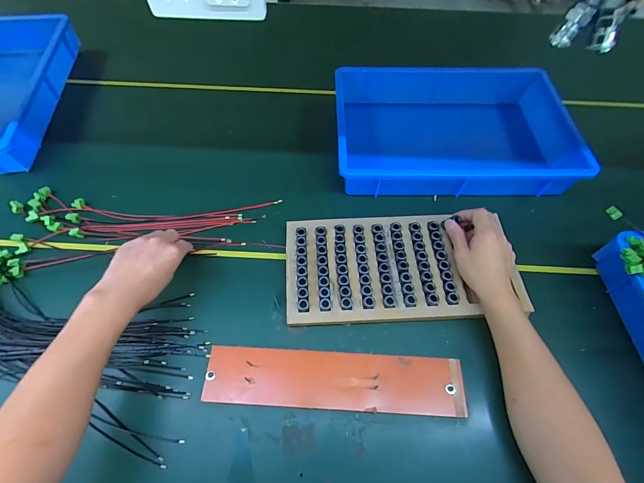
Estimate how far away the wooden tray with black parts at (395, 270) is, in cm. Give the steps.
Opposite edges: (285, 309), (477, 301)
Actual size ≈ 29.7 cm
Size in pixels = √((477 - 285)² + (309 - 301)²) = 192 px
Focal length ≈ 330 px
Depth = focal length · actual size / size in pixels = 330 · 29.7 / 192 = 51.0 cm
